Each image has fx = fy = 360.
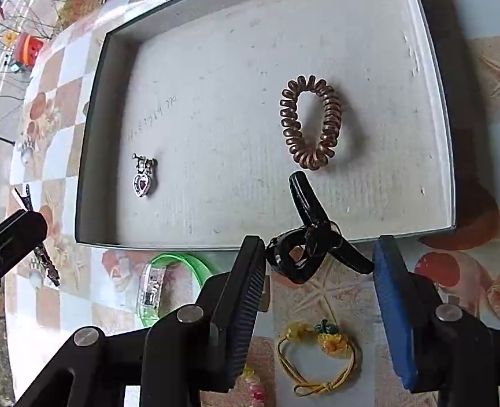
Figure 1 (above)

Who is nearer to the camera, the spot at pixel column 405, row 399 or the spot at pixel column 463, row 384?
spot at pixel column 463, row 384
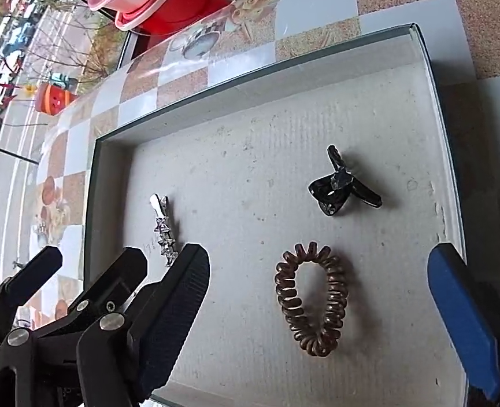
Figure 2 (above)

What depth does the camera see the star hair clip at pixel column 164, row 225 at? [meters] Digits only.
0.263
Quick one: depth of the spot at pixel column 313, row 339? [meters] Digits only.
0.176
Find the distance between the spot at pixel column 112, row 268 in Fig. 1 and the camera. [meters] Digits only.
0.308
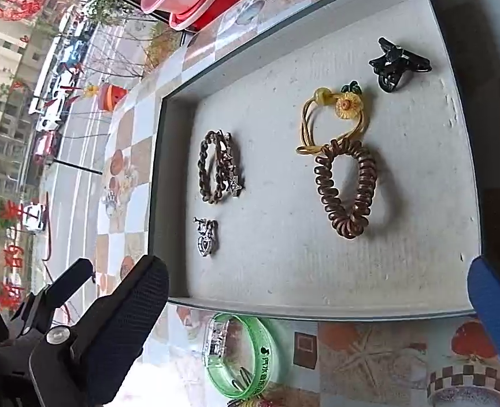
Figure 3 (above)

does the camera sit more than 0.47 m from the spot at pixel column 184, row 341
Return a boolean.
false
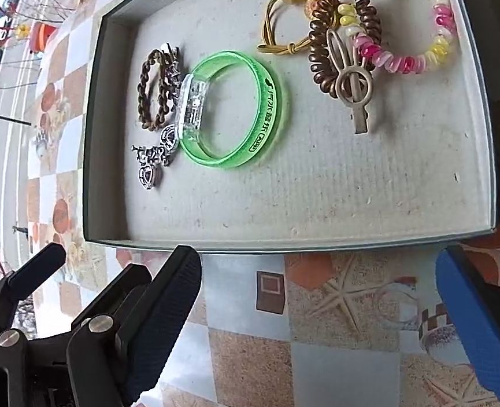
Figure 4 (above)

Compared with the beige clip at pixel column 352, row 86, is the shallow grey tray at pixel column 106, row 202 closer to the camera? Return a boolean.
false
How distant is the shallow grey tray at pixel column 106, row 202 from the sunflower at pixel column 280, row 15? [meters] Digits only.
0.208
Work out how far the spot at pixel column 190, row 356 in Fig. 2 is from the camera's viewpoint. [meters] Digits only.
0.243
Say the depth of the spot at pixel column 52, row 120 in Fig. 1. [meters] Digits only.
0.413
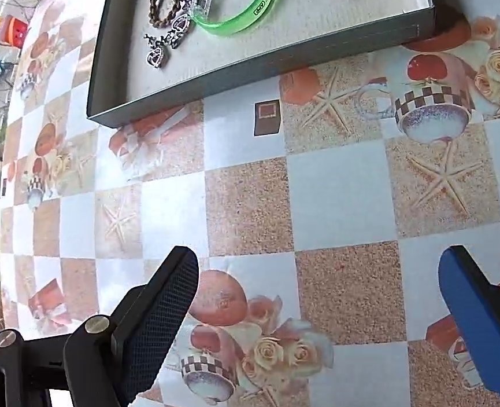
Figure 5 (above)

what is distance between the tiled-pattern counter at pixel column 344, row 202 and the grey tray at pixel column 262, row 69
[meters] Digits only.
0.107
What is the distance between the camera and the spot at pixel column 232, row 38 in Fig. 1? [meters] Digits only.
0.270
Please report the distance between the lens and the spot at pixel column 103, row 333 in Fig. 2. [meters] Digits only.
0.079
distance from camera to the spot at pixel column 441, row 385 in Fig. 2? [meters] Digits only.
0.144
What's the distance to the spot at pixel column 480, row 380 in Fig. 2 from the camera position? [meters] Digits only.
0.064
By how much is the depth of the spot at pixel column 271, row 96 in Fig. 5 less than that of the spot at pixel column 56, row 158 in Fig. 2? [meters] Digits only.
0.204
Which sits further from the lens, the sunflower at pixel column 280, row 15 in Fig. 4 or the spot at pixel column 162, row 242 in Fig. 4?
spot at pixel column 162, row 242 in Fig. 4
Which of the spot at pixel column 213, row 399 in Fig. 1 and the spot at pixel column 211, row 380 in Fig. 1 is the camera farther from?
spot at pixel column 213, row 399 in Fig. 1
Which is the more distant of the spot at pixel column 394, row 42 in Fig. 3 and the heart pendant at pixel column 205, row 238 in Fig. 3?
heart pendant at pixel column 205, row 238 in Fig. 3
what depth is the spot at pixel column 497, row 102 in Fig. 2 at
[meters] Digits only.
0.149
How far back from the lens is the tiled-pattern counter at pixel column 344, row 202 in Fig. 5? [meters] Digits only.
0.216
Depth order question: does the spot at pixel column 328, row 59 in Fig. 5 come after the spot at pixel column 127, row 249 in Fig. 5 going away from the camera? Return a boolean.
false
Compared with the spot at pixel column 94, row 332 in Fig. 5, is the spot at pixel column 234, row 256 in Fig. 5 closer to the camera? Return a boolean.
false
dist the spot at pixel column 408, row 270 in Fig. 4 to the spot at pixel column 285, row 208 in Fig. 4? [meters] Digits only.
0.076
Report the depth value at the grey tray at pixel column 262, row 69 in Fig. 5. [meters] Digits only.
0.234
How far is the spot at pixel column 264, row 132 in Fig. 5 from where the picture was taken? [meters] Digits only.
0.247
